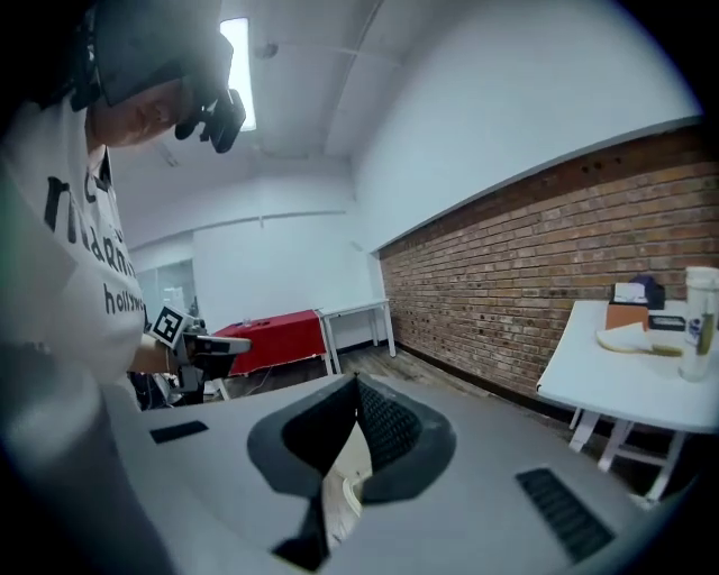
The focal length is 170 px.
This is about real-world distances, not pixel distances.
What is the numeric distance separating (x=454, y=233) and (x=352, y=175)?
81.33 inches

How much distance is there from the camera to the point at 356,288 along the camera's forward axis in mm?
2450

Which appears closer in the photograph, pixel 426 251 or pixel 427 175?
pixel 427 175

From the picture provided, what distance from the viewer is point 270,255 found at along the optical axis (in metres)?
2.11

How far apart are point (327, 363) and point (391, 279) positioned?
1313mm

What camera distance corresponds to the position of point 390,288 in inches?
90.38

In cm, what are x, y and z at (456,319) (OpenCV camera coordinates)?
(84.0, 24.9, 132.6)

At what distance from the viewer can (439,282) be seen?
145.2 centimetres

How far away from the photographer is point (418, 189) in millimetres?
1292

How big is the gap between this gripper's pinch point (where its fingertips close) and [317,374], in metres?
2.10

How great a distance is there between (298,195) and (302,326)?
1.88 meters

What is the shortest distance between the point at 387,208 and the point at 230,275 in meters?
2.16

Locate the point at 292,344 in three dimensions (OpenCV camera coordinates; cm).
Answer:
(-60.7, 49.7, 147.6)

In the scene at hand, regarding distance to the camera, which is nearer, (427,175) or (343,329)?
(427,175)

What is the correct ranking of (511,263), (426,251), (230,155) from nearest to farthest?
(511,263) → (426,251) → (230,155)

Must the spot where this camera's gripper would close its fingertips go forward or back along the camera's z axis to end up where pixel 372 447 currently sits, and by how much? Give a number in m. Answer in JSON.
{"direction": "back", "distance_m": 0.025}

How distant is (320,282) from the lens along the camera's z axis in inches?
90.77

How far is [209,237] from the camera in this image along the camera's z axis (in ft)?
6.09

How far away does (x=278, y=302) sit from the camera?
7.021ft

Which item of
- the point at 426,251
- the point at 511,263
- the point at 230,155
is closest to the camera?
the point at 511,263

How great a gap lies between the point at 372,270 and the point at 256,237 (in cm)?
169.2

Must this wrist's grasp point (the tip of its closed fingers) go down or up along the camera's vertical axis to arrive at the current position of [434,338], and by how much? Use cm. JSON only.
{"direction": "down", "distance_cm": 43.8}

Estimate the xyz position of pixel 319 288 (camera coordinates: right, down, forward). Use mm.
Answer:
(-533, -33, 2299)

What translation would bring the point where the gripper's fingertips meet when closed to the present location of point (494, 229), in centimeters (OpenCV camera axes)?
(89.2, -44.8, 78.9)

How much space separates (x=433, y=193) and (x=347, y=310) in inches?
54.56

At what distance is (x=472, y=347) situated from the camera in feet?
3.91

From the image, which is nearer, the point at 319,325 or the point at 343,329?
the point at 319,325
